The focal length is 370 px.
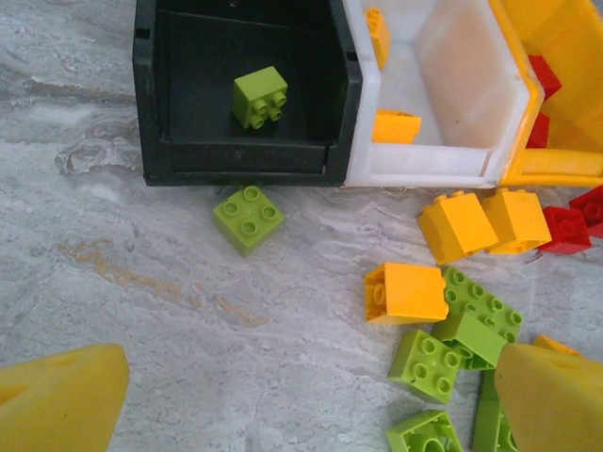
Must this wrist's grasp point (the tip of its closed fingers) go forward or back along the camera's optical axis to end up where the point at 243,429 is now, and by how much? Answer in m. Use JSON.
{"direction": "forward", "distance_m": 0.103}

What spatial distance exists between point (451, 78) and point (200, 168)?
0.222m

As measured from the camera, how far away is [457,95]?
0.298 meters

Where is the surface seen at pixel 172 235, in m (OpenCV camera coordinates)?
(-0.082, 0.006, 0.227)

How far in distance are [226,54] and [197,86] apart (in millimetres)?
42

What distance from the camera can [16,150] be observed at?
0.728 feet

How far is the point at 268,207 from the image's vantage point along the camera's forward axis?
0.738 feet

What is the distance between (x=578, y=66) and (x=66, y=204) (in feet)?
1.370

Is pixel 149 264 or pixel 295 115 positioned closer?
pixel 149 264

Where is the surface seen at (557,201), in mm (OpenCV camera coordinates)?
(223, -23, 325)

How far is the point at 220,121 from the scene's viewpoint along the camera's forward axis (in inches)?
10.39

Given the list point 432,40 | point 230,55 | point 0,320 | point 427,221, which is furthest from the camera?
point 432,40

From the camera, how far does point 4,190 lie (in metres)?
0.211

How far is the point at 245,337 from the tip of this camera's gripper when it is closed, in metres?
0.130

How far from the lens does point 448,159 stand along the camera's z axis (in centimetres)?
25.5

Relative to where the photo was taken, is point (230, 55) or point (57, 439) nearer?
point (57, 439)

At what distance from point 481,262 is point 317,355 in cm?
14.7

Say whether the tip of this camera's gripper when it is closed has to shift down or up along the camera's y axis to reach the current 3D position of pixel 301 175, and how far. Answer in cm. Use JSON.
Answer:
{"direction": "up", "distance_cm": 6.6}

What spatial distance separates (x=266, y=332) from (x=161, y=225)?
0.091 metres

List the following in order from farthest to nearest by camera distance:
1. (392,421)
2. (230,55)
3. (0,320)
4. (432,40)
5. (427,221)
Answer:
1. (432,40)
2. (230,55)
3. (427,221)
4. (392,421)
5. (0,320)

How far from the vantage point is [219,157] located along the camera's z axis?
0.212m

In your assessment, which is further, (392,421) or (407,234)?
(407,234)

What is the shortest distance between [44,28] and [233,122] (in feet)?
0.488

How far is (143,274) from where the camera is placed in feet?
0.700

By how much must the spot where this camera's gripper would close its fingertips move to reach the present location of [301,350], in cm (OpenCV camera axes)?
(-0.4, 3.9, 12.7)

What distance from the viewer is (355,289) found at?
24.4cm

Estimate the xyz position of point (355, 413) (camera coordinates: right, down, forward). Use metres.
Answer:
(0.029, 0.109, 0.214)
